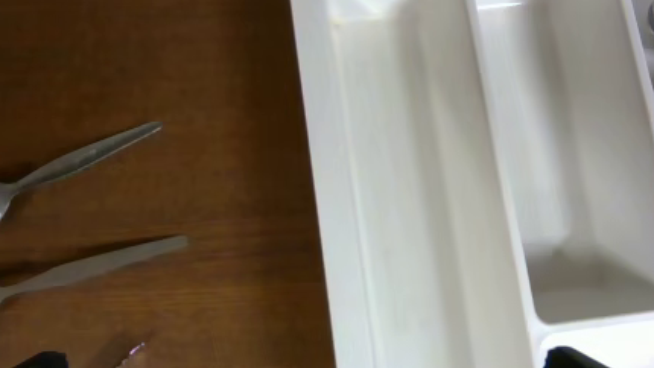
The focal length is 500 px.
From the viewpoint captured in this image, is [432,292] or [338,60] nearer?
[432,292]

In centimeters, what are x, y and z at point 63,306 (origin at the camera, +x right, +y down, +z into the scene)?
(-14.7, 6.8, 26.6)

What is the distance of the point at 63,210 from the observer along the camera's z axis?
277 mm

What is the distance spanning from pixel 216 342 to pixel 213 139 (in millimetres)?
116

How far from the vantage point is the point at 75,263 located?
0.27 metres

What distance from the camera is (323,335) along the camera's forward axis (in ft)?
0.89

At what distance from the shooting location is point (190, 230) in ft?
0.91

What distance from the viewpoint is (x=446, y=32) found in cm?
27.1

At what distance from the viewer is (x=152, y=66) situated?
298 mm

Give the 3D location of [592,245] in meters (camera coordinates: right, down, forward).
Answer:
(0.152, 0.036, 0.285)

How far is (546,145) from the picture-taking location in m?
0.30

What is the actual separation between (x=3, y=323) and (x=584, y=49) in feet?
1.16

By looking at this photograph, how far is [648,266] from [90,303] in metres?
0.30

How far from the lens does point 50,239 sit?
273 millimetres

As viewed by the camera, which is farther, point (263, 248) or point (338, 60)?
point (338, 60)

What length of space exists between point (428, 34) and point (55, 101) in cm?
22.3

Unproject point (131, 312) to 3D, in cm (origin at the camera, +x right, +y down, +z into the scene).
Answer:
(-10.9, 7.1, 26.7)

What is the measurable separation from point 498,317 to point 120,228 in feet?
0.69

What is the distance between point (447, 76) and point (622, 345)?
176mm

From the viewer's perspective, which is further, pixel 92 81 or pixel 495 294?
pixel 92 81

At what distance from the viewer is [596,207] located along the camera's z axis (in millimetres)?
283
